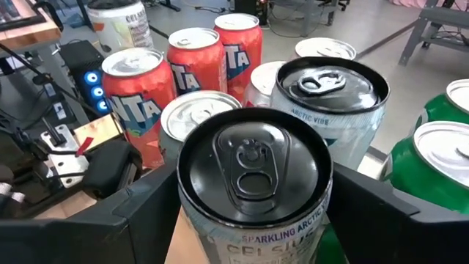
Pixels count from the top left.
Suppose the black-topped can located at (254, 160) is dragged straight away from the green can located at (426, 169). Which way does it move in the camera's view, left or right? left
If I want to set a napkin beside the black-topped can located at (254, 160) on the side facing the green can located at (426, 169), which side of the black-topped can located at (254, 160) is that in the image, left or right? right
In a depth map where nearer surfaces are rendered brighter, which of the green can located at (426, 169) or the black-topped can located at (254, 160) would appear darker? the green can
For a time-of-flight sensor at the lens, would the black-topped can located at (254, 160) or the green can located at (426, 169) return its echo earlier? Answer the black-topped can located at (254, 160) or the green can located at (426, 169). the black-topped can
